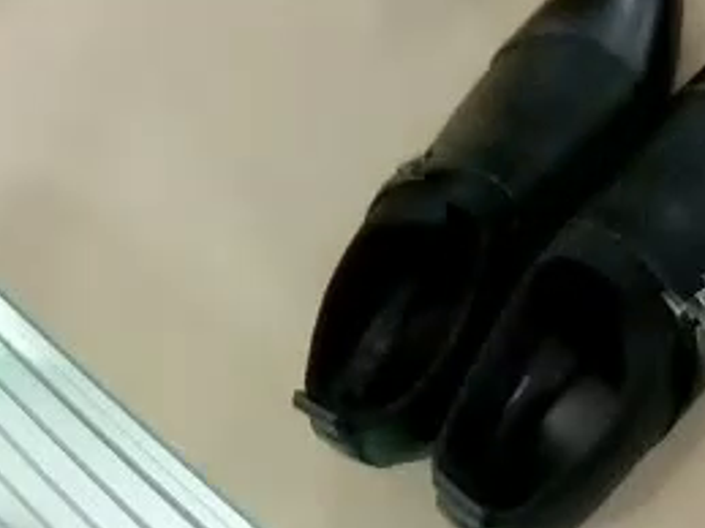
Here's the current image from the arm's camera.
Q1. Is the distance from the camera to the spot at pixel 545,39 smaller than the distance from the camera to the spot at pixel 259,423? Answer in JSON.
A1. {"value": true}

Q2. Is the distance from the camera to the spot at pixel 145,521 smaller than the distance from the camera to the spot at pixel 559,93? Answer in JSON.
A2. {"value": false}

Q3. Is the distance from the camera to the spot at pixel 112,526 smaller than the distance from the camera to the spot at pixel 684,455? Answer in JSON.
A3. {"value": false}

Q4. What is the Euclidean distance between the spot at pixel 112,526 and the spot at pixel 540,431 in inches? Round it. Answer in JSON.
A4. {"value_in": 17}

Q5. Find the depth of the spot at pixel 540,431. Give it in inches. Round it. Answer in JSON.
A5. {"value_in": 14}

Q6. What distance separates the spot at pixel 545,39 from the spot at pixel 684,455 in inches? Round it. Answer in JSON.
A6. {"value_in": 8}

